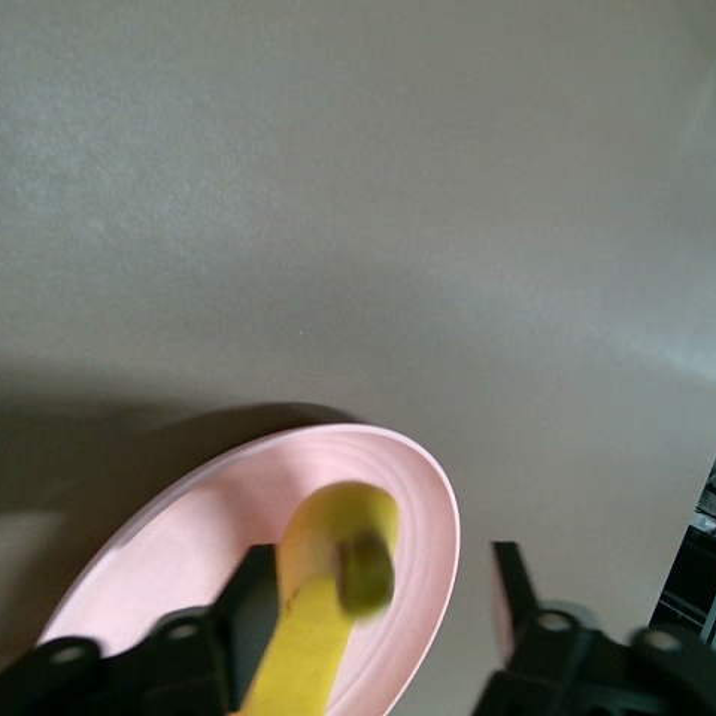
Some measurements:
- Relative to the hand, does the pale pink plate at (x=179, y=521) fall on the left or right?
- I'd say left.
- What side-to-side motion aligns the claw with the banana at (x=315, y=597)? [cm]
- Something like 2.2 cm to the left.
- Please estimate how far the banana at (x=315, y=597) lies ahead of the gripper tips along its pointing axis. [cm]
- Approx. 1.2 cm.
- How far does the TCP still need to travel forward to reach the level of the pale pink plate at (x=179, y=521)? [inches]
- Looks like 1.5 in.
